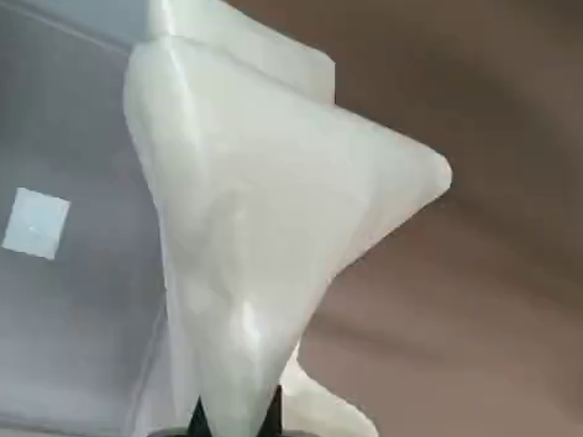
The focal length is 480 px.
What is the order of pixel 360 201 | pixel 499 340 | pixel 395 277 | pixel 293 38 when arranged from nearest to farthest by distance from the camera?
pixel 360 201 → pixel 293 38 → pixel 395 277 → pixel 499 340

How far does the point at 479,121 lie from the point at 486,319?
19.7 cm

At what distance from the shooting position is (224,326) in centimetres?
12.8

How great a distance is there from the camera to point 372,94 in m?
0.43

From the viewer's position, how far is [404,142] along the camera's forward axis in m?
0.18

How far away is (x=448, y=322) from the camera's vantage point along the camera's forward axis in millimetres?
475

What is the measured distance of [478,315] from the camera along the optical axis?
1.602ft

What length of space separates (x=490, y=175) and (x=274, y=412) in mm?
422

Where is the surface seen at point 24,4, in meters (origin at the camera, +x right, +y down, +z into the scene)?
(-0.183, -0.147, 0.329)

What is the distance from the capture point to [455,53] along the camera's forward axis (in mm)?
462

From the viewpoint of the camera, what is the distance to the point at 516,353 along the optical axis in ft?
1.67

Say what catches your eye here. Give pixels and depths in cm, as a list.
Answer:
- small white label [36, 222]: 34.0 cm

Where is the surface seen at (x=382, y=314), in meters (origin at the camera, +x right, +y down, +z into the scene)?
(0.085, 0.090, 0.447)

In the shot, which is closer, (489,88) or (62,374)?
(62,374)

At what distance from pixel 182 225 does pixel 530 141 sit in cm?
46.3

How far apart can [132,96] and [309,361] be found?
0.33 meters

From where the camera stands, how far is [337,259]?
0.15m

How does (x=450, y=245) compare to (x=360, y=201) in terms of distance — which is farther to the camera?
(x=450, y=245)
